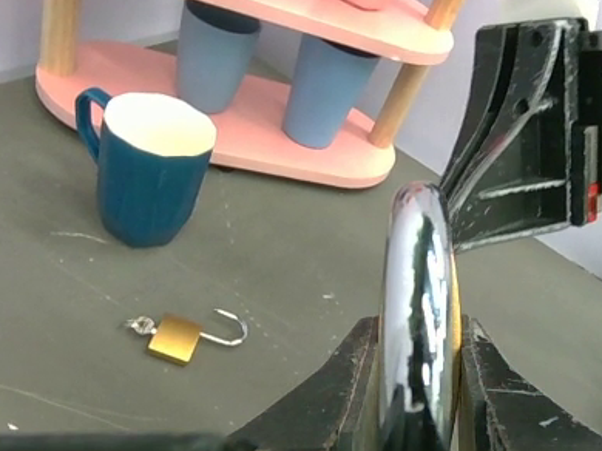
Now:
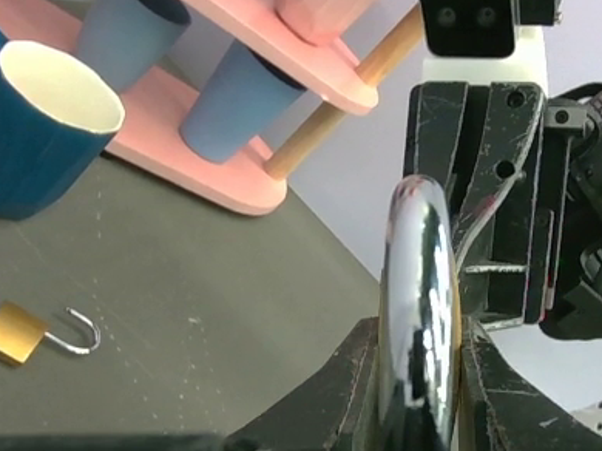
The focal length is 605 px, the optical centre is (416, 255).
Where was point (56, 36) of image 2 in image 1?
[159, 77]
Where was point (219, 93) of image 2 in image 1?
[304, 84]
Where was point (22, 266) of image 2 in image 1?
[174, 282]
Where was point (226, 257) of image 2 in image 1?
[348, 232]
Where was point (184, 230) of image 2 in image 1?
[306, 218]
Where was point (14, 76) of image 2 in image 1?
[118, 128]
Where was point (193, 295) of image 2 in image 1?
[324, 274]
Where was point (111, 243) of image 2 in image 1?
[244, 245]
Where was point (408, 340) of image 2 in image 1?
moved
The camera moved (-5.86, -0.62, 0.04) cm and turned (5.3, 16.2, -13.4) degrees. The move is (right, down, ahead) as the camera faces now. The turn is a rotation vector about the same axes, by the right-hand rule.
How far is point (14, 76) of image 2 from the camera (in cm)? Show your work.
In image 1: (118, 128)
Lens distortion: too large to triangulate
Depth by eye: about 40.5 cm
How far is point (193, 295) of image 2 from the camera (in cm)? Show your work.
In image 1: (324, 274)
Lens distortion: small
Corrected for the turn = (324, 274) rotated by (-5.3, -16.2, 13.4) degrees = (127, 289)
Disparity in x = 127 - 193 = -66 px
Pixels from centre = 127 - 416 = -289 px
Depth = (focal length * move right - pixels from centre * move ahead) / disparity = (605 * (-5.86) - (-289) * 0.04) / (-66) = (-3545.3 - (-11.56)) / (-66) = -3533.74 / (-66) = 53.5 cm
